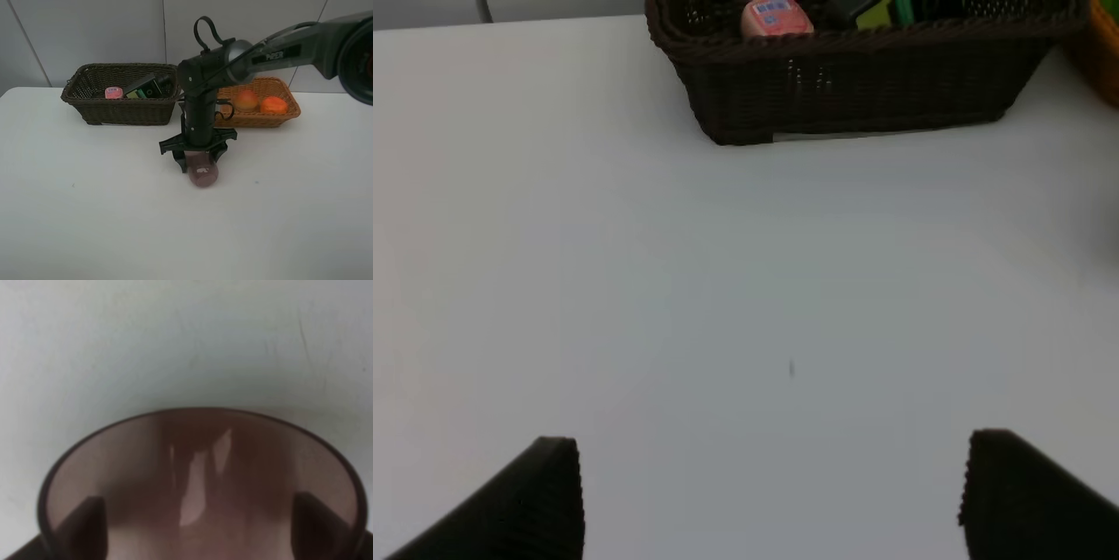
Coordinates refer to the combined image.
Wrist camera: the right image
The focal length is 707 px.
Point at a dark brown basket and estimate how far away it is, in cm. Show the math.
Position in the image: (862, 88)
Edges: (676, 72), (1033, 72)
Span in pixels = 1033 - 676 = 357 px
Physical span ≈ 25.5 cm
Depth = focal length · physical span / span in pixels = 707 · 25.5 / 357 = 50.5 cm
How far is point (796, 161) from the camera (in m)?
0.538
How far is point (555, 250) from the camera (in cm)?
48.9
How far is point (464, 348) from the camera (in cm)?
44.3
